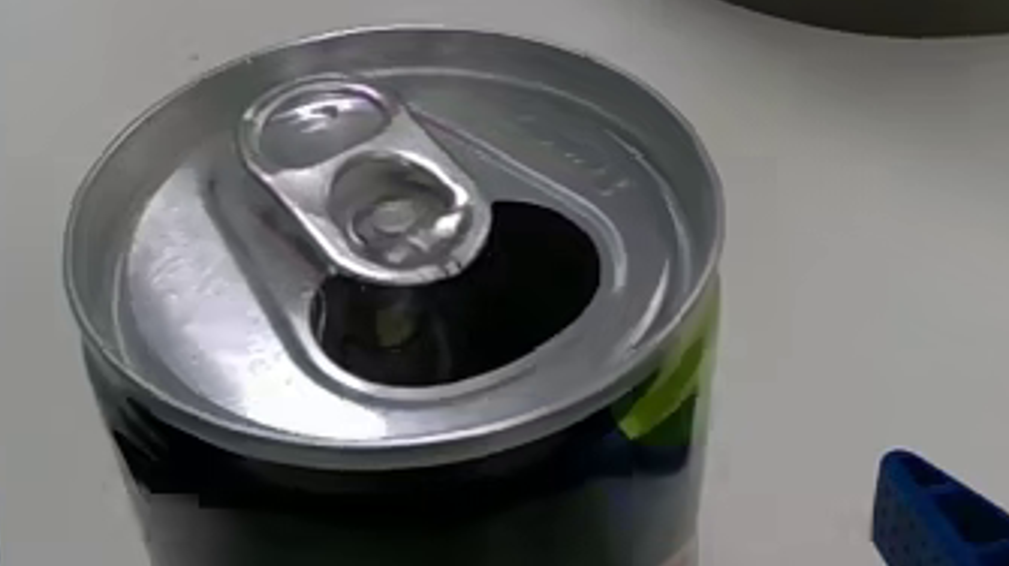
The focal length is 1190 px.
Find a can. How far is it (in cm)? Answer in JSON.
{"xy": [408, 419], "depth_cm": 7.8}
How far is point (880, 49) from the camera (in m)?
0.294
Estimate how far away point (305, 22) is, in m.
0.320
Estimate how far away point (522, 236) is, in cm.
9.2
